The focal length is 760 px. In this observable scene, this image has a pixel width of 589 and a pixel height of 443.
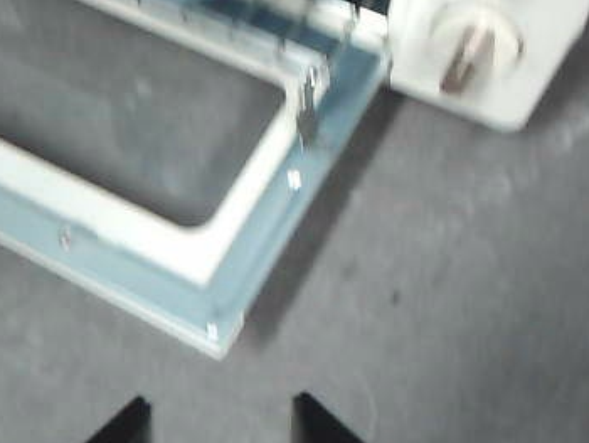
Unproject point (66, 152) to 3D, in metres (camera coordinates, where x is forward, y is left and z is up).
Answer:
(0.382, 0.117, 0.036)

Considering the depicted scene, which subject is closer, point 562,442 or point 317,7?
point 562,442

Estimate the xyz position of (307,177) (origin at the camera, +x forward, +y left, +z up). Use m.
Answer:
(0.335, -0.005, 0.019)

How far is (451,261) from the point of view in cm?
36.3

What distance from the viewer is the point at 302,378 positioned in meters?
0.340

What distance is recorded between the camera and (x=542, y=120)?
15.48 inches

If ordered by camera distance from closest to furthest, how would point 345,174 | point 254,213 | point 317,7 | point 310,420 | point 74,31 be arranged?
point 310,420
point 254,213
point 317,7
point 345,174
point 74,31

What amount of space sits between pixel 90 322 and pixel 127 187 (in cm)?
7.1

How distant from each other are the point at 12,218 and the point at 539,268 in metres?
0.238

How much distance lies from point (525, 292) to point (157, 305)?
0.552ft

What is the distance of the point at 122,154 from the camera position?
383 millimetres

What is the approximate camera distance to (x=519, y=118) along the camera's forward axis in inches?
13.89

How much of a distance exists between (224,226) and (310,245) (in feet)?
0.185

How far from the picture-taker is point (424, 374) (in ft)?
1.120

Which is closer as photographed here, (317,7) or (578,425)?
(578,425)

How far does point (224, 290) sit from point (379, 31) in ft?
0.453

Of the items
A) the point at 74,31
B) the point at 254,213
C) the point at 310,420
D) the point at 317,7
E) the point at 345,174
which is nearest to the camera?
the point at 310,420

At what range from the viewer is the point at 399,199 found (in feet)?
1.233

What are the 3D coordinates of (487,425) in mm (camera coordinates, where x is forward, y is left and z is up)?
(333, -82, -87)

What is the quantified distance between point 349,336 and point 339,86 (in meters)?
0.114

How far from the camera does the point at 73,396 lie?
333mm

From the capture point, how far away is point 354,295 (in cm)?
35.6

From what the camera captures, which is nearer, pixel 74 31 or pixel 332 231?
pixel 332 231
